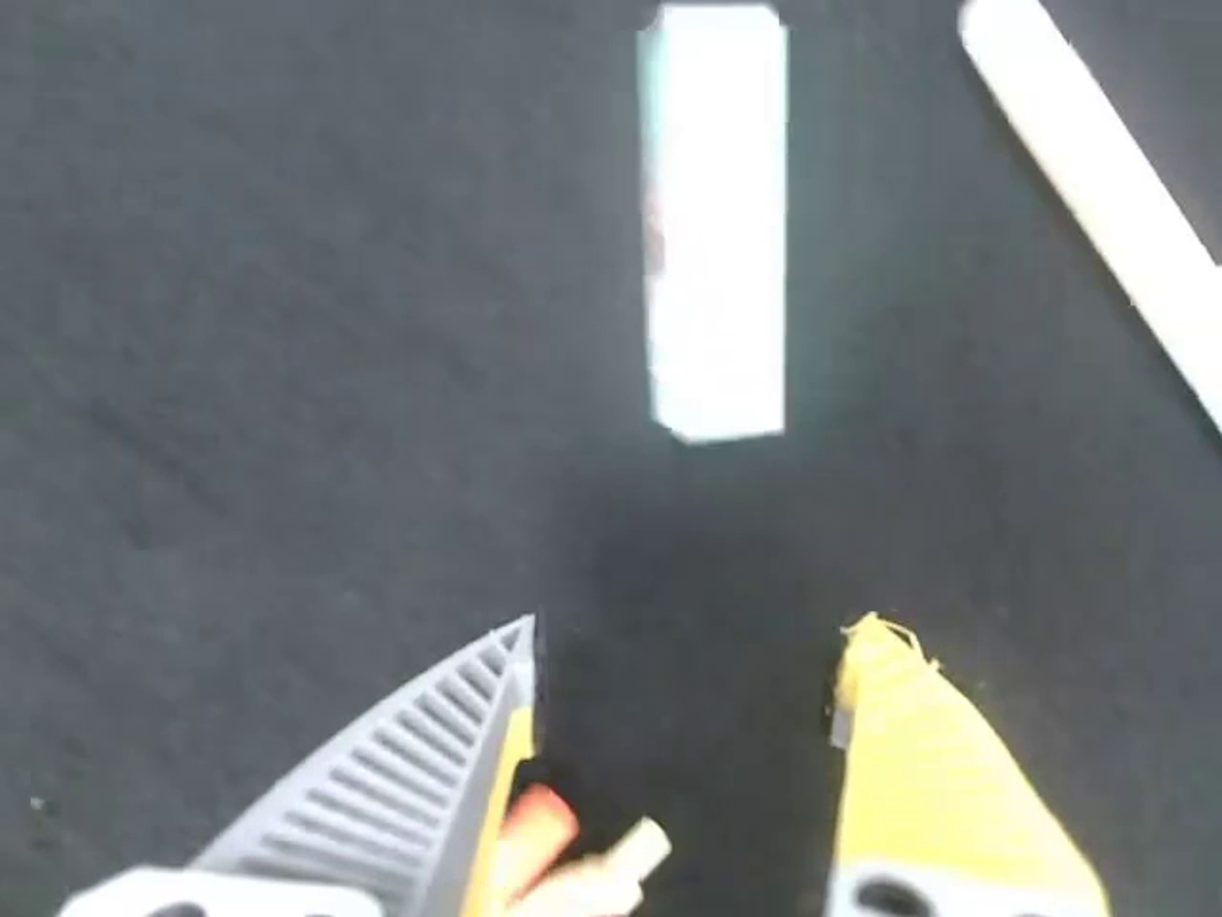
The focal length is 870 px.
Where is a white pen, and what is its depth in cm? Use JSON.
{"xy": [1098, 182], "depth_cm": 14.7}
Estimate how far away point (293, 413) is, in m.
0.135
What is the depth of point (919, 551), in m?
0.160
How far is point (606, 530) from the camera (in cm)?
14.8
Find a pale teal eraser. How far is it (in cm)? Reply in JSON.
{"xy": [716, 218], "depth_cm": 13.1}
